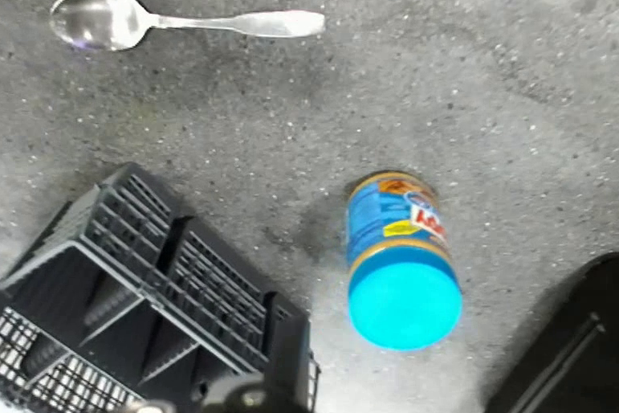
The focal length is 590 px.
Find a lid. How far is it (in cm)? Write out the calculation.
Location: (404, 289)
Endpoints: (348, 298), (461, 298)
Size in pixels = 461 - 348 = 113 px
Real size ~ 7.0 cm
Depth = focal length * real size / size in pixels = 590 * 7.0 / 113 = 36.5 cm
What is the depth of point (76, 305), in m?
0.412
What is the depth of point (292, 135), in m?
0.434
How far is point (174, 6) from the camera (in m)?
0.381
